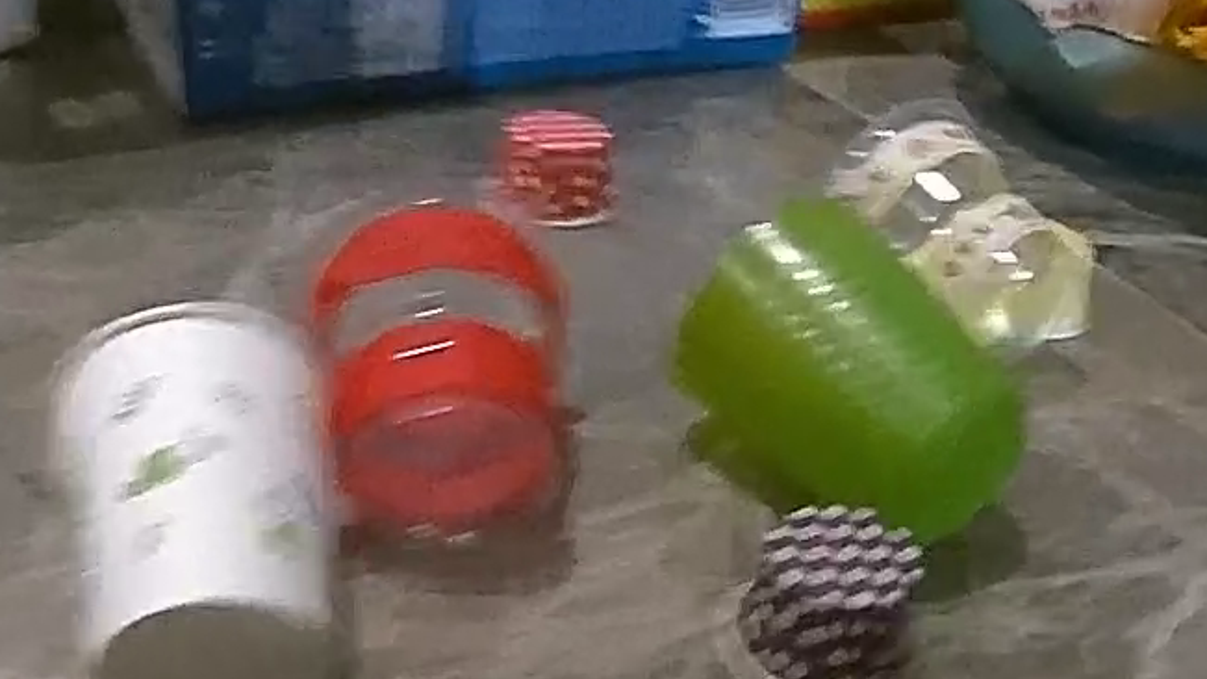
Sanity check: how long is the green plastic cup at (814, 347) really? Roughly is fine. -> 96 millimetres
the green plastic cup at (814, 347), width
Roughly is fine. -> 64 millimetres
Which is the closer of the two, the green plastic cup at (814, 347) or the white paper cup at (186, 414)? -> the white paper cup
